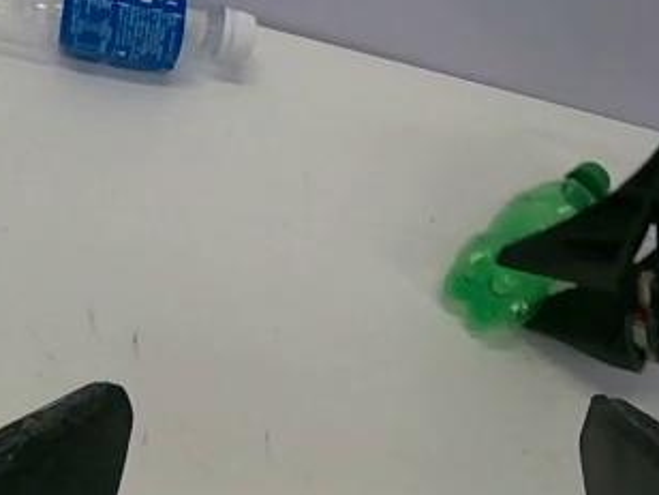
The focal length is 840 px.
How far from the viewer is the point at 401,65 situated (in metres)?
0.656

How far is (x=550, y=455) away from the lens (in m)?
0.505

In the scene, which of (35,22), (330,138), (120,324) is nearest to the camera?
(120,324)

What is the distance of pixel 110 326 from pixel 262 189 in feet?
0.458

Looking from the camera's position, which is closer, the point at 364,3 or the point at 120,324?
the point at 120,324

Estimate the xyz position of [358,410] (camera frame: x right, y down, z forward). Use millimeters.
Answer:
(17, 93, 476)

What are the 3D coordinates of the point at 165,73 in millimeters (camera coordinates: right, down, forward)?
(-105, -111, 563)

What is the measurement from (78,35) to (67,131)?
2.25 inches

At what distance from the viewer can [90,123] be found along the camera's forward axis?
52.0 centimetres

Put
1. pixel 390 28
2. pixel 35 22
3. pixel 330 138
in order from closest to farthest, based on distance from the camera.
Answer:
pixel 35 22, pixel 330 138, pixel 390 28

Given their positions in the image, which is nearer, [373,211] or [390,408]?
[390,408]

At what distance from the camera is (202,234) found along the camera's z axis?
1.654ft

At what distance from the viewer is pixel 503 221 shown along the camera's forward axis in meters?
0.527

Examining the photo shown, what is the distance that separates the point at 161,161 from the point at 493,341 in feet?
0.775

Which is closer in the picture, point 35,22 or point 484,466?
point 484,466

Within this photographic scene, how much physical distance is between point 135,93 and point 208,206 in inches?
3.59

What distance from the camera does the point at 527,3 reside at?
618 millimetres

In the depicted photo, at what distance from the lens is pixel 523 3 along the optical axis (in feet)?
2.029

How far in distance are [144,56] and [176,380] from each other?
207 mm

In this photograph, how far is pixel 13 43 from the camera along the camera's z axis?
530 mm

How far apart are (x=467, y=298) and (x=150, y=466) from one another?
8.51 inches

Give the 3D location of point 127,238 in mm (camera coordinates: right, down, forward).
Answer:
(-113, -4, 485)

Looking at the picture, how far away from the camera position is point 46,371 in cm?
42.5
